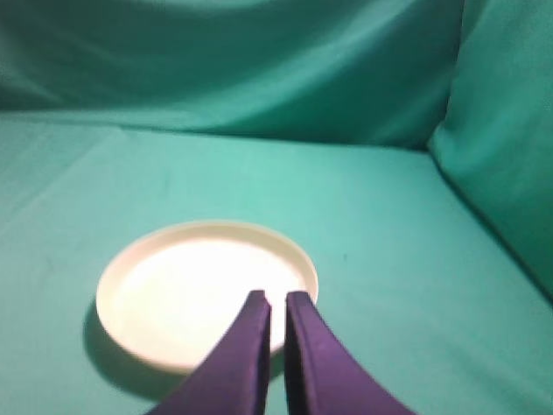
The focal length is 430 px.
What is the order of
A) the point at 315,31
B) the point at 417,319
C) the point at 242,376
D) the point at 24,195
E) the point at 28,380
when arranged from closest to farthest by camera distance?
the point at 242,376, the point at 28,380, the point at 417,319, the point at 24,195, the point at 315,31

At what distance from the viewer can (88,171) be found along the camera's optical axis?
1.916 feet

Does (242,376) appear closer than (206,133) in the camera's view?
Yes

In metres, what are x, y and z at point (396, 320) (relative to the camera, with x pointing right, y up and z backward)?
(0.101, -0.094, -0.365)

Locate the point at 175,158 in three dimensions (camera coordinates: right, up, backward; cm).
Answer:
(-14.8, 7.1, -62.7)

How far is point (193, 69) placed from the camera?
2.274ft

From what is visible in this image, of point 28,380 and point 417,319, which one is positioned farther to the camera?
point 417,319

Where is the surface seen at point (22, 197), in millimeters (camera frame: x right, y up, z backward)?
(-304, 12, -520)

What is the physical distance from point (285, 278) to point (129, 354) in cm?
15.2

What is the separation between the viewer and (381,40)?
2.078 feet

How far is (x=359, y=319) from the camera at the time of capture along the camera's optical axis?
1.195ft

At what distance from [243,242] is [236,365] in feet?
1.19

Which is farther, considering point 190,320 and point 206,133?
point 206,133

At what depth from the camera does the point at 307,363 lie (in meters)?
0.08

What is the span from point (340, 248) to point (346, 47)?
1.141ft

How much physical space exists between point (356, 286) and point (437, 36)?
1.405ft

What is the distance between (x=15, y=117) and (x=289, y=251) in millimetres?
598

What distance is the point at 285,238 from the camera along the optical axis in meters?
0.43

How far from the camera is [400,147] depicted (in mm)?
709

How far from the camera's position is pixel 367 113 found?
69.0cm

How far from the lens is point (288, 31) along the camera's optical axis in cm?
65.1

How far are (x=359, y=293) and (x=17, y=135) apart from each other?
594 mm

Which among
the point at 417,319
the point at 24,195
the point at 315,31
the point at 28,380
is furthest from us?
the point at 315,31
